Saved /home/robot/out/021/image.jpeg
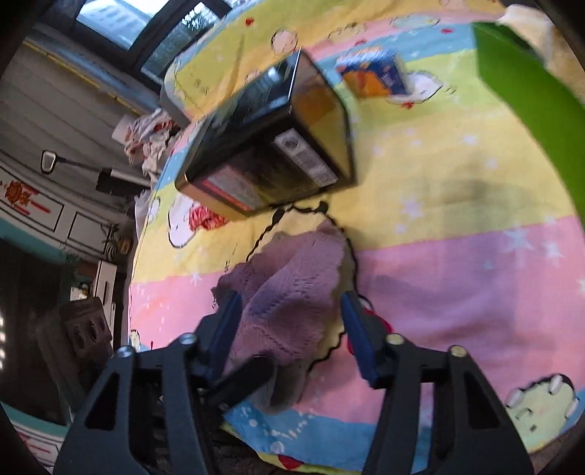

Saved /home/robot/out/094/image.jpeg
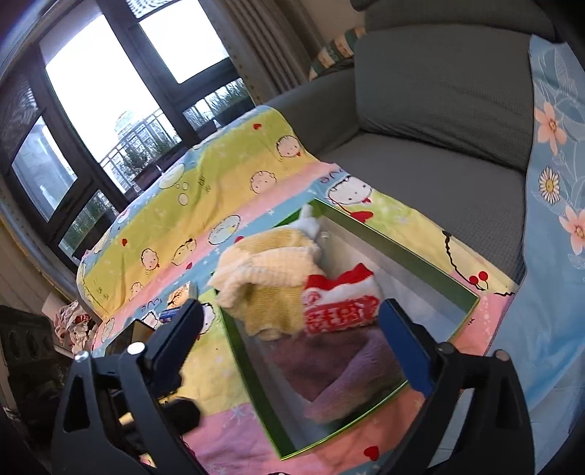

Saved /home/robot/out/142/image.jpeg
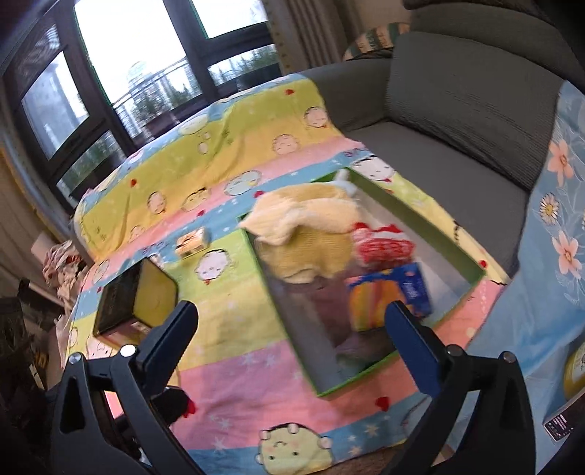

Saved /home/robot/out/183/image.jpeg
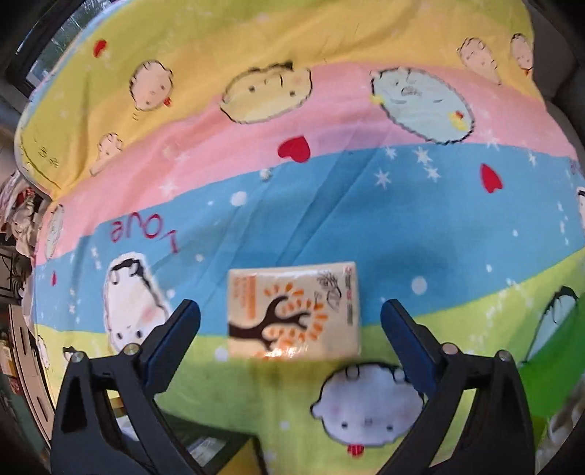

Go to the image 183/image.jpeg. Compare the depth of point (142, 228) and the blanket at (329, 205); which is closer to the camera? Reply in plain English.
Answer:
Pretty sure it's the blanket at (329, 205).
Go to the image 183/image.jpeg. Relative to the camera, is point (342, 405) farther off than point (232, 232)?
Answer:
no
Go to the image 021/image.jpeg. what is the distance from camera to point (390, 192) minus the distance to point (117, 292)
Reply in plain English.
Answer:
Estimated -1449mm.
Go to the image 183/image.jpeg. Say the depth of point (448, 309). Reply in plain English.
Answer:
The depth is 112mm.
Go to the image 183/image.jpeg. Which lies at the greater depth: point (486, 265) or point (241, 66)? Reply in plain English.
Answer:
Point (241, 66) sits farther back.
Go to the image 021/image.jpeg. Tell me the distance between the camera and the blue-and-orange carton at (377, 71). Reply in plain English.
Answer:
About 168mm.
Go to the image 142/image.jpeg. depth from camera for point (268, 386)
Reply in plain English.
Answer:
The depth is 218mm.
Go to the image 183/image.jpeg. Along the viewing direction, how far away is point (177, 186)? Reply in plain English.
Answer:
Roughly 169mm from the viewpoint.
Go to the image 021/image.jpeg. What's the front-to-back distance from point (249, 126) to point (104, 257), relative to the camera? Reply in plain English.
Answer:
Depth difference is 1545mm.
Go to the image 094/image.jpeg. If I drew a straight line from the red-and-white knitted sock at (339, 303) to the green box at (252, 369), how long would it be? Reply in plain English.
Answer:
Around 120mm, point to point.
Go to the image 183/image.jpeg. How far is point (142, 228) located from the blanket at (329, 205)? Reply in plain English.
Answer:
Close to 161mm.
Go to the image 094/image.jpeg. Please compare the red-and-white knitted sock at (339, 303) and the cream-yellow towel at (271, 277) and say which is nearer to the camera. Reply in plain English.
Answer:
It looks like the red-and-white knitted sock is nearer.
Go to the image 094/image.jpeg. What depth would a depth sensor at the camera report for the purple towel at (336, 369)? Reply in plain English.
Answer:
Close to 160mm.
